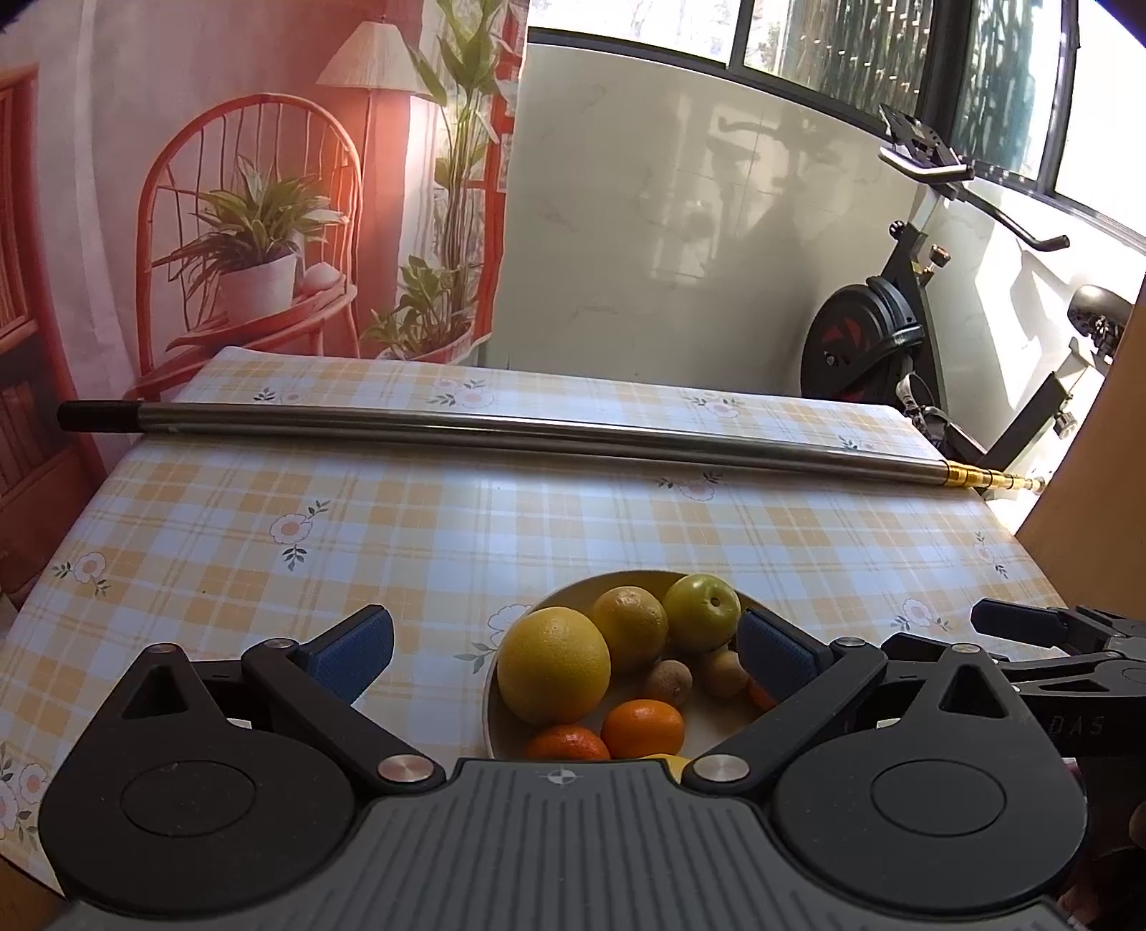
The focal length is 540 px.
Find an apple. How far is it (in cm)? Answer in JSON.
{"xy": [702, 606], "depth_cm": 28.4}
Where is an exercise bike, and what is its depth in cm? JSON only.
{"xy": [869, 347], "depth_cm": 117.1}
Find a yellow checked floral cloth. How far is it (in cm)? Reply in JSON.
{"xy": [216, 548], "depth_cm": 31.2}
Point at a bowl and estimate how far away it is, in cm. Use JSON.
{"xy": [710, 719], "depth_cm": 26.8}
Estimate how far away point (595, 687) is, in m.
0.235
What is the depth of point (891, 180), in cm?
123.6
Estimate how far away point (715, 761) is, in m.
0.061
